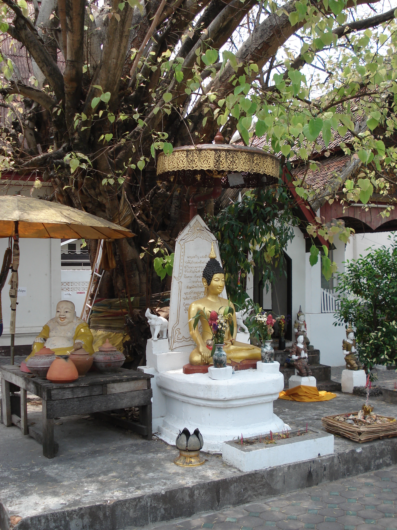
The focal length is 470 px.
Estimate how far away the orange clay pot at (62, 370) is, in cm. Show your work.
Edges: (46, 375), (78, 375)
True span ≈ 29.4 cm
Span in the image = 78 - 46 = 32 px
Depth = focal length * true span / span in the image = 470 * 29.4 / 32 = 431.8 cm
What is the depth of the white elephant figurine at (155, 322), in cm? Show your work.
Edges: (148, 307), (156, 339)
True span ≈ 37.4 cm
Span in the image = sqrt((156 - 148)^2 + (339 - 307)^2) = 33 px
Depth = focal length * true span / span in the image = 470 * 37.4 / 33 = 532.7 cm
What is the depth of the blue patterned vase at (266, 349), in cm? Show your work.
Edges: (266, 340), (268, 362)
True span ≈ 24.7 cm
Span in the image = sqrt((268 - 266)^2 + (362 - 340)^2) = 22 px
Depth = focal length * true span / span in the image = 470 * 24.7 / 22 = 527.7 cm
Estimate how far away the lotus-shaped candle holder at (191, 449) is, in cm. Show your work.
Edges: (185, 427), (185, 466)
True span ≈ 34.3 cm
Span in the image = 466 - 427 = 39 px
Depth = focal length * true span / span in the image = 470 * 34.3 / 39 = 413.4 cm
